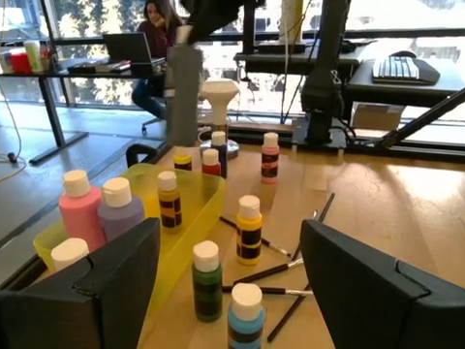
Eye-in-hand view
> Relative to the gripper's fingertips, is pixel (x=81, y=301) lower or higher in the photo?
Lower
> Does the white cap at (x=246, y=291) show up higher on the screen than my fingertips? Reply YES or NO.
NO
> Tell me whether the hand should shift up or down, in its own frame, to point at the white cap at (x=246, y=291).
Down
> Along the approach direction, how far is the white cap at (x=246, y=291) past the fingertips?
Approx. 133 mm
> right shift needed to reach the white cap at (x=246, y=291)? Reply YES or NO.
YES
